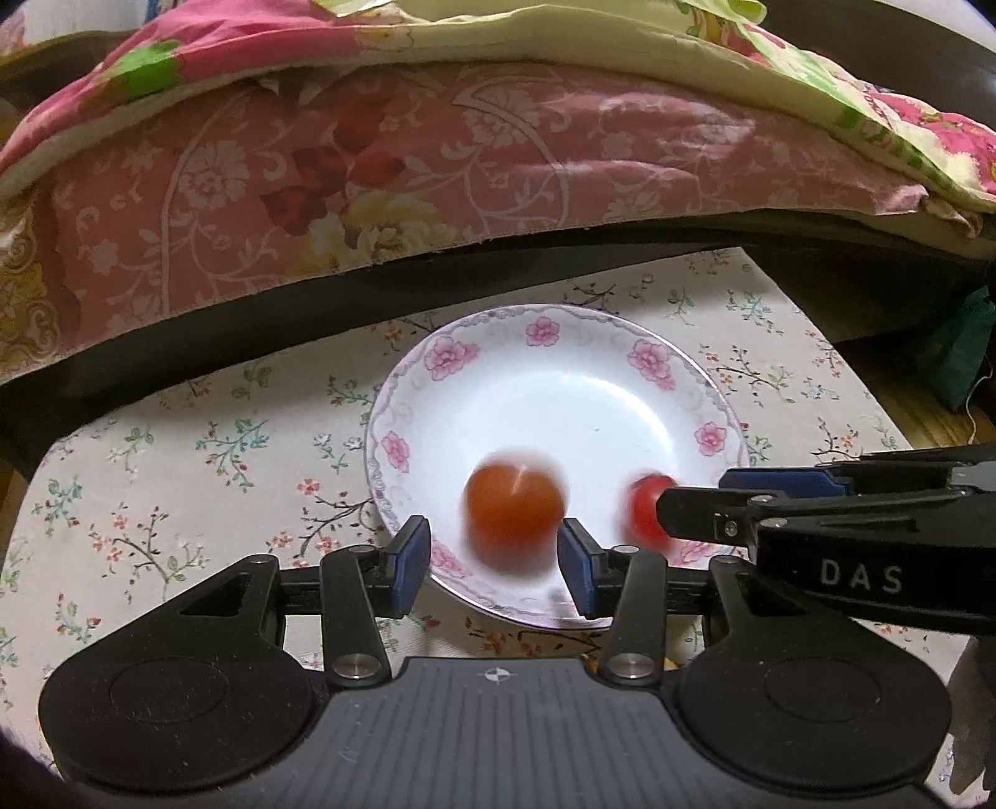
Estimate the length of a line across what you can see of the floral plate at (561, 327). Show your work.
True span ≈ 13.7 cm
Edges: (420, 343), (622, 520)
Span in pixels = sqrt((622 - 420)^2 + (520 - 343)^2) = 269 px
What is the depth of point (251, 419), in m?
0.25
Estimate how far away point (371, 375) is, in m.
0.27
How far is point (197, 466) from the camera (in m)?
0.22
